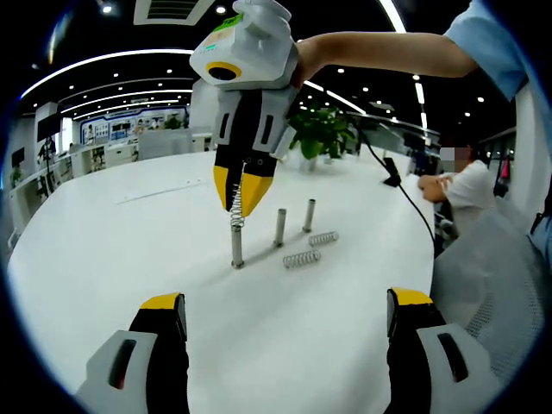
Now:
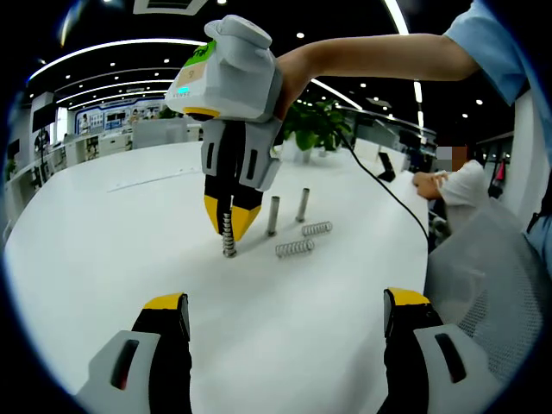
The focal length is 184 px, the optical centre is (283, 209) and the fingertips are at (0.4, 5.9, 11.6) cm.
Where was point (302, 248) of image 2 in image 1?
[309, 258]
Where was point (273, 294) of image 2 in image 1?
[280, 304]
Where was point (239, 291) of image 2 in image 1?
[247, 301]
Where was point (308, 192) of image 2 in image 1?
[314, 203]
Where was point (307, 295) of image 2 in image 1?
[314, 304]
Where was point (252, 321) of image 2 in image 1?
[259, 330]
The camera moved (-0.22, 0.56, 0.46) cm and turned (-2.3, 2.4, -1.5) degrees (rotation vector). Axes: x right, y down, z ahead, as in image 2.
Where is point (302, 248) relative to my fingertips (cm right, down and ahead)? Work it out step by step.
Match in image 1: (309, 258)
Lens distortion: small
With the camera's turn undone = (309, 258) rotated by (2.3, -2.4, 1.5) degrees = (300, 251)
Disparity in y = 251 - 248 = 3 px, too small to triangulate
Depth ≈ 24.5 cm
Right of the camera ≈ 2.7 cm
Down from the camera ≈ 5.2 cm
Offset = (right, down, depth) - fingertips = (2.7, 5.2, 24.5) - (0.4, 5.9, 11.6) = (2.3, -0.7, 12.9) cm
Is that point where the fingertips would close? no
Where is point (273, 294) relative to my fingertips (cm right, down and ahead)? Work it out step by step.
Match in image 1: (280, 304)
Lens distortion: small
With the camera's turn undone = (280, 304) rotated by (2.3, -2.4, 1.5) degrees = (270, 295)
Disparity in x = 270 - 273 = -3 px, too small to triangulate
Depth ≈ 17.7 cm
Right of the camera ≈ -1.0 cm
Down from the camera ≈ 8.8 cm
Offset = (right, down, depth) - fingertips = (-1.0, 8.8, 17.7) - (0.4, 5.9, 11.6) = (-1.4, 2.9, 6.1) cm
Is that point where the fingertips would close? no
